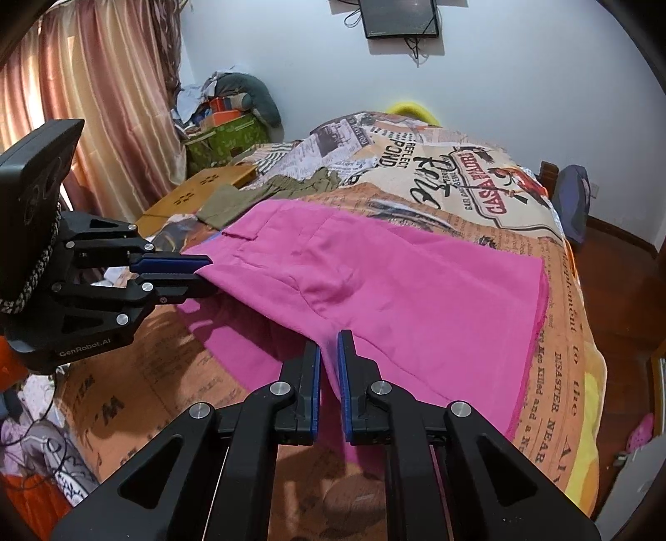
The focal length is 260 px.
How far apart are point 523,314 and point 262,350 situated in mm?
232

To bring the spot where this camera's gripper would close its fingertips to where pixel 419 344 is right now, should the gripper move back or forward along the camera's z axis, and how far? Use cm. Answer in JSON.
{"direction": "forward", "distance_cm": 4.5}

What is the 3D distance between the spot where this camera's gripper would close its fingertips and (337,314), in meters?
0.062

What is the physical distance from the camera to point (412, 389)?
5.77 inches

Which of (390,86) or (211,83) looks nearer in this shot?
(390,86)

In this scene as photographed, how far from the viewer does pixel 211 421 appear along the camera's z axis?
62 mm

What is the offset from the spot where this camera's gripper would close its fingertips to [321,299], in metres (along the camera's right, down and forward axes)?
(-0.004, -0.019, 0.070)

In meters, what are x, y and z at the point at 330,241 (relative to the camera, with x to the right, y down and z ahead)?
(0.005, -0.034, 0.248)

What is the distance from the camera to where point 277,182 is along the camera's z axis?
576mm

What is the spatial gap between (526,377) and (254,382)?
0.685 feet

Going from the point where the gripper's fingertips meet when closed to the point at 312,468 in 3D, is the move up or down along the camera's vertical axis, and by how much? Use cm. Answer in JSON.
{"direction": "down", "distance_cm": 6.5}

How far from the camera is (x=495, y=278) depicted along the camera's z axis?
8.82 inches

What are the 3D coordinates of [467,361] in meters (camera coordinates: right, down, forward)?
(0.105, 0.063, 0.162)

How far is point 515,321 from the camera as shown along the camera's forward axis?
0.184m

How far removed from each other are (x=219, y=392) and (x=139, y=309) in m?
0.067

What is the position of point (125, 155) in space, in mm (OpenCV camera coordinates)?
(-1329, -805, 1180)

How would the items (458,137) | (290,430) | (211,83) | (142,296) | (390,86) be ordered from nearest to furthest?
(290,430) < (142,296) < (458,137) < (390,86) < (211,83)

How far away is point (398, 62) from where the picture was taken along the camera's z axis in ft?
3.297

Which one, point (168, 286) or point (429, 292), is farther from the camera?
point (429, 292)

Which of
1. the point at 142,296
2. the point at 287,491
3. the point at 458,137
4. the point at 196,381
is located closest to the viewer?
the point at 287,491

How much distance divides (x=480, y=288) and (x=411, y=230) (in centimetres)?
11.3

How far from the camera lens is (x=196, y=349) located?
16.0 centimetres

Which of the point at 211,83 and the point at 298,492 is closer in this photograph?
the point at 298,492

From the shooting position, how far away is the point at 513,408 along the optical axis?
134mm

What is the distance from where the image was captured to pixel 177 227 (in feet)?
1.567

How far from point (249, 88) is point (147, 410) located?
72.22 inches

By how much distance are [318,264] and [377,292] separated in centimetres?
6.0
